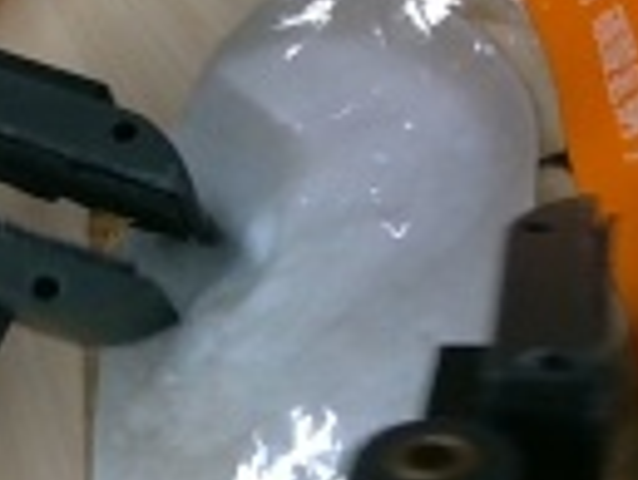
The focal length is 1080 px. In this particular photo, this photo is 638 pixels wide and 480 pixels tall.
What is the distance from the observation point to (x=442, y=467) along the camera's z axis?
68 mm

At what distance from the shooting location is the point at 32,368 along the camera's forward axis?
0.24 meters

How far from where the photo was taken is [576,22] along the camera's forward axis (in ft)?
0.41

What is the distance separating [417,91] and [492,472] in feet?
0.25

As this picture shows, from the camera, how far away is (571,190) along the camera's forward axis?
0.10 metres

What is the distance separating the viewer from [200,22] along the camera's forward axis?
246 mm

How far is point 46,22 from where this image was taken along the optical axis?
12.00 inches

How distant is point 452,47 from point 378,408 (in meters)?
0.05

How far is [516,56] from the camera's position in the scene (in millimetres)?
129

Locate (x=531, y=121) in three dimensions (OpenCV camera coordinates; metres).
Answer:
(0.025, -0.014, 0.122)

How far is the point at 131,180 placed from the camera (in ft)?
0.50

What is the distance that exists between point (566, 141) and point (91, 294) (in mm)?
62

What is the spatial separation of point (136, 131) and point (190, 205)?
0.041ft

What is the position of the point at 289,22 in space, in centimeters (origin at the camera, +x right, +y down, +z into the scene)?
(-0.4, -3.1, 15.6)

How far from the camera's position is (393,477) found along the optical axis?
67 mm

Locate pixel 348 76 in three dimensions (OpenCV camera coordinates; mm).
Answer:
(4, -22, 145)
